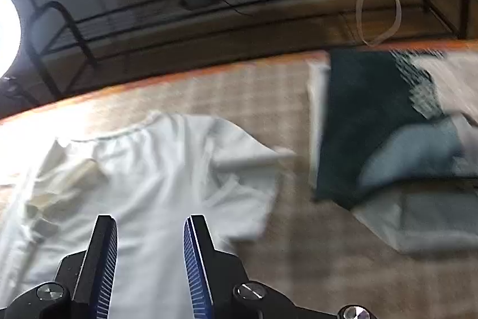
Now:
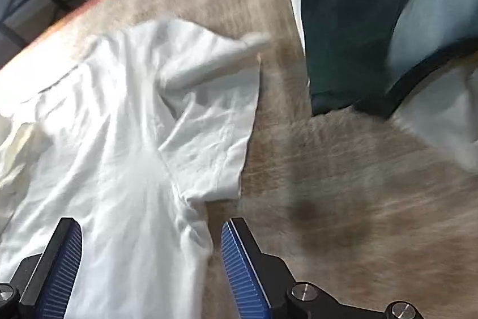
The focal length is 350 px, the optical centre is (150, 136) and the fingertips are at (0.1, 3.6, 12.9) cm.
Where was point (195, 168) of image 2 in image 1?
[230, 219]
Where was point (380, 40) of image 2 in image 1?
[357, 168]
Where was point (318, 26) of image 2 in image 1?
[326, 154]
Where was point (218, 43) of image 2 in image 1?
[257, 147]
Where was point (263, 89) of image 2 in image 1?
[281, 183]
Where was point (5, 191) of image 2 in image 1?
[58, 205]
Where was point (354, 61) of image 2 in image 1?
[340, 177]
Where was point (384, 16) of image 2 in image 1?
[364, 155]
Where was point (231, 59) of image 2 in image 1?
[265, 160]
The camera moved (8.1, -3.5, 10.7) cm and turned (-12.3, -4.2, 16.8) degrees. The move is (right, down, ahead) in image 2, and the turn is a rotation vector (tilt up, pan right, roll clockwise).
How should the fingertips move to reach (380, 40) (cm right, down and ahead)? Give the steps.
In image 1: (357, 168)
Lens distortion: too large to triangulate
Depth ≈ 13.4 cm
Right of the camera ≈ 10.8 cm
Down from the camera ≈ -4.5 cm
Offset = (right, down, depth) - fingertips = (10.8, -4.5, 13.4) - (0.1, 3.6, 12.9) = (10.7, -8.1, 0.5) cm
Between the fingers? no
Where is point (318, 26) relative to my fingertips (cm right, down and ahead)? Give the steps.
In image 1: (326, 154)
Lens distortion: too large to triangulate
Depth ≈ 15.9 cm
Right of the camera ≈ 8.6 cm
Down from the camera ≈ -5.7 cm
Offset = (right, down, depth) - fingertips = (8.6, -5.7, 15.9) - (0.1, 3.6, 12.9) = (8.5, -9.3, 3.0) cm
Between the fingers? no
